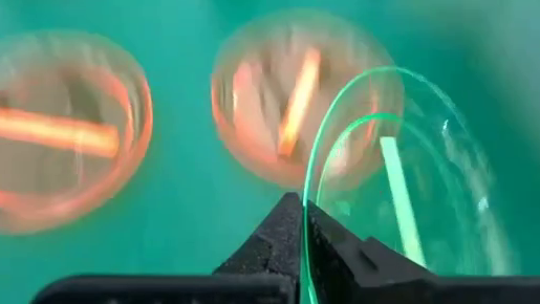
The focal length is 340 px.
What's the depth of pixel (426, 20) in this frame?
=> 36.0 centimeters
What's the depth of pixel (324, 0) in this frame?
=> 36.1 centimeters
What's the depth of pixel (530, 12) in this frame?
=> 38.2 centimeters
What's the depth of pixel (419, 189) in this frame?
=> 26.6 centimeters
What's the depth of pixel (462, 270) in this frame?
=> 23.7 centimeters
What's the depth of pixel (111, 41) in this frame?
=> 30.9 centimeters
